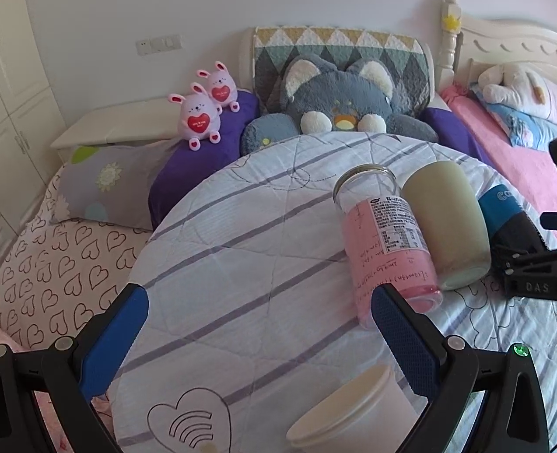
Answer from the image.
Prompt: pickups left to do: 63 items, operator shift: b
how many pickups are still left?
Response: there are 63 items left to pick up.

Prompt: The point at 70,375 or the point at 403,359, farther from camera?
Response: The point at 403,359

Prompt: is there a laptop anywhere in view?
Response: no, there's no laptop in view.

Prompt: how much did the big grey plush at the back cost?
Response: i can't tell the price of the plush from a photo.

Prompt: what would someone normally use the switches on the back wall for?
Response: turning lights or power on and off

